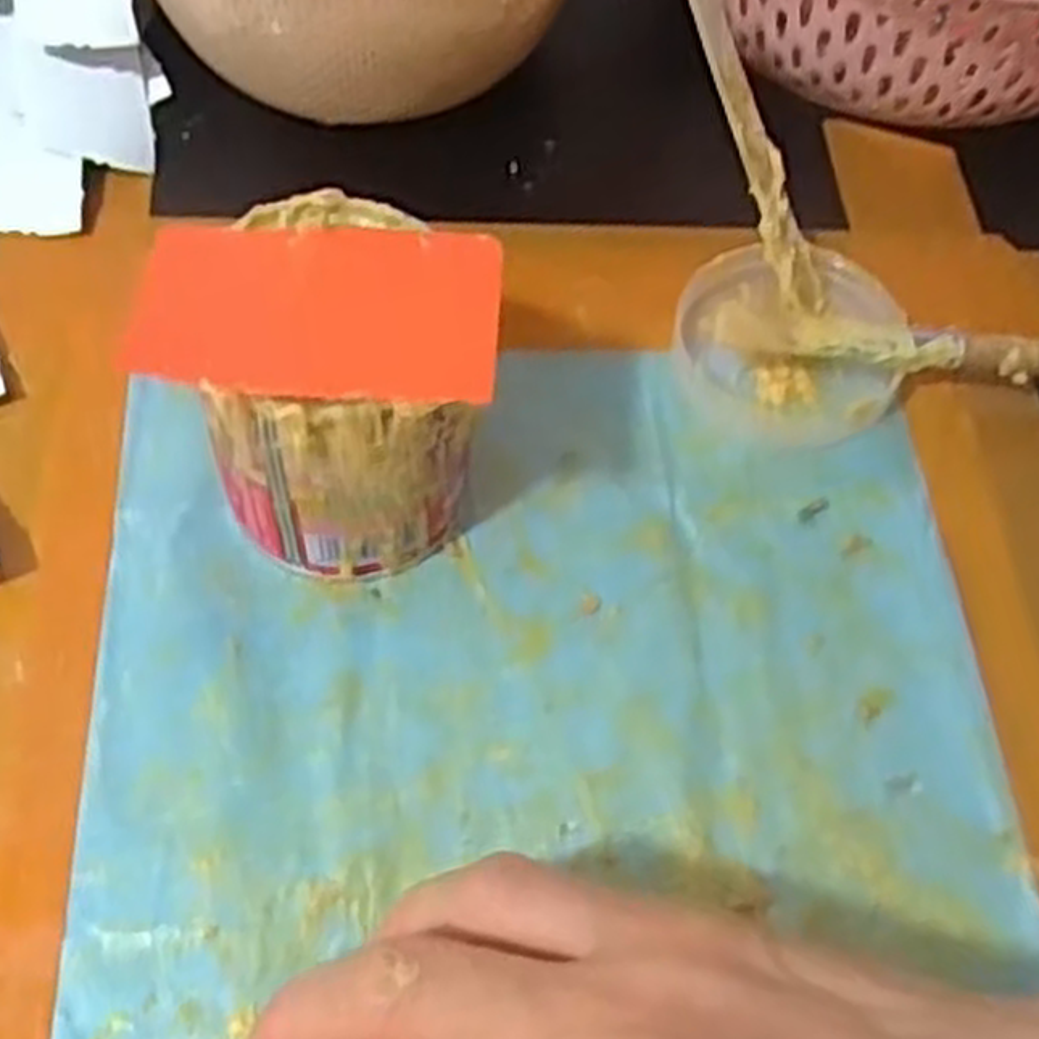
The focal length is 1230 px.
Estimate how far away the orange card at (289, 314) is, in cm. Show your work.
Edges: (133, 306), (499, 319)
Physical size ≈ 8.1 cm
Apparent size = √((499 - 133)² + (319 - 306)²) = 366 px
Depth = focal length · physical size / apparent size = 1230 · 8.1 / 366 = 27.2 cm
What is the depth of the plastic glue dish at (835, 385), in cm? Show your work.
Edges: (674, 322), (908, 322)
Physical size ≈ 6.7 cm
Apparent size = 908 - 674 = 234 px
Depth = focal length · physical size / apparent size = 1230 · 6.7 / 234 = 35.2 cm
